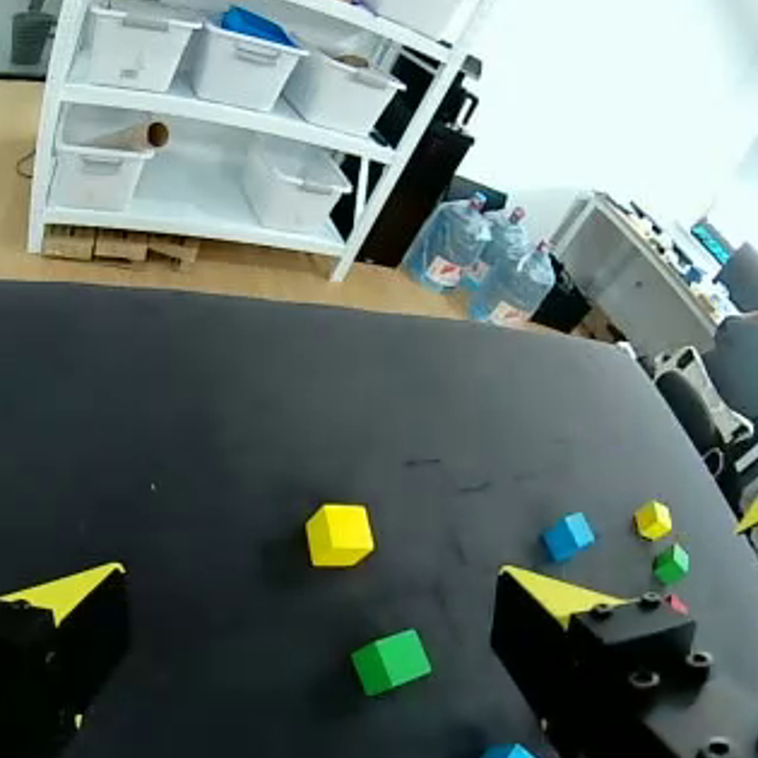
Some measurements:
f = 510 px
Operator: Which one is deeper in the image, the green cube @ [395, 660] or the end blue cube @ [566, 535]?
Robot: The end blue cube is further away.
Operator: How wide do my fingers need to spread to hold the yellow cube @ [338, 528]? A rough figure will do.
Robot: It measures about 4 centimetres.
